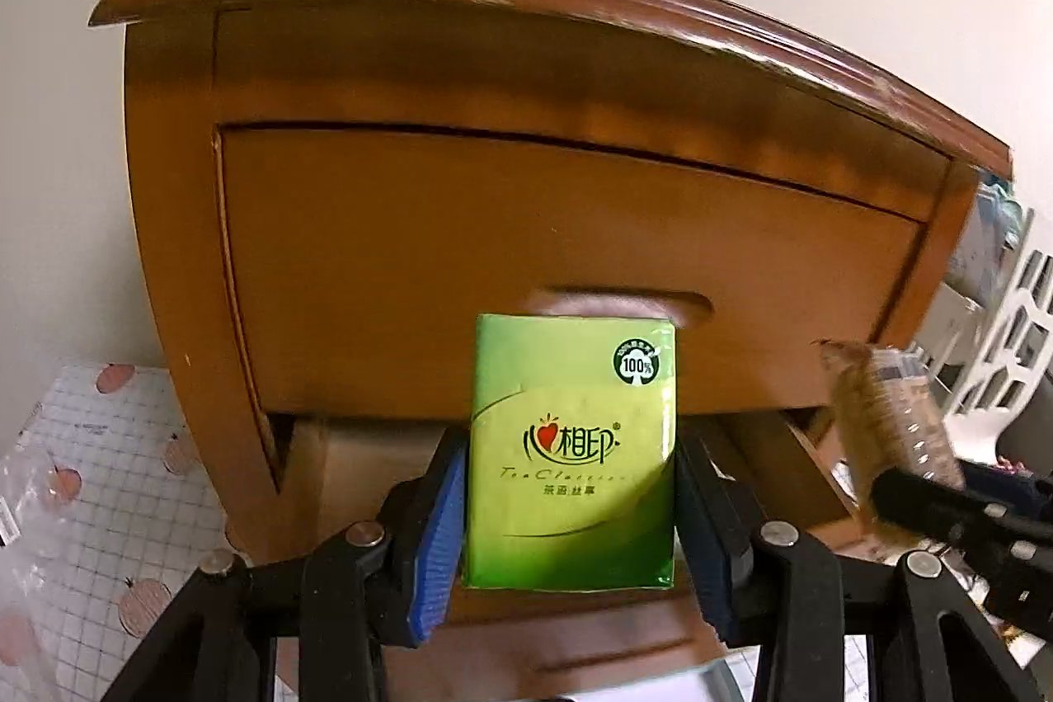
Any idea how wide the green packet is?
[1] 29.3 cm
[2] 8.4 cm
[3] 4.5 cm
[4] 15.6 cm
[3] 4.5 cm
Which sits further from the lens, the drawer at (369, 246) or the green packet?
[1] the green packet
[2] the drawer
[2] the drawer
